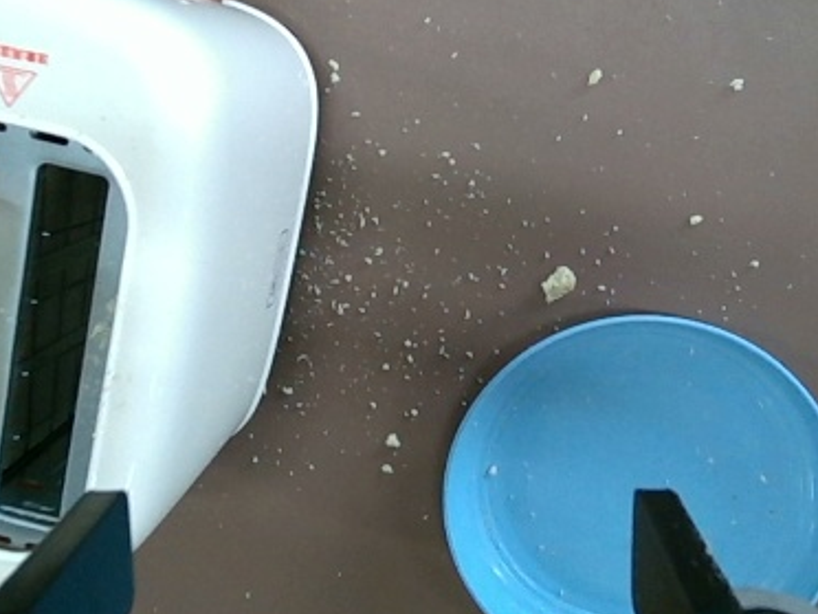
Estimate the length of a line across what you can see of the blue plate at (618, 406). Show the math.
Actual size ≈ 19.6 cm
Edge pixels: (464, 581), (814, 401)
Size in the image = sqrt((814 - 464)^2 + (581 - 401)^2) = 394 px
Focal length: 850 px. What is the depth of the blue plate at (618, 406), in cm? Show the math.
Distance from the camera = focal length * actual size / size in the image = 850 * 19.6 / 394 = 42.3 cm
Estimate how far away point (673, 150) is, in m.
0.418
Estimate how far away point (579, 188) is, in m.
0.424
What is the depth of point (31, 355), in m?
0.307
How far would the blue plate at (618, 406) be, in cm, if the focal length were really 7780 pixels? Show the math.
Distance from the camera = focal length * actual size / size in the image = 7780 * 19.6 / 394 = 387.0 cm
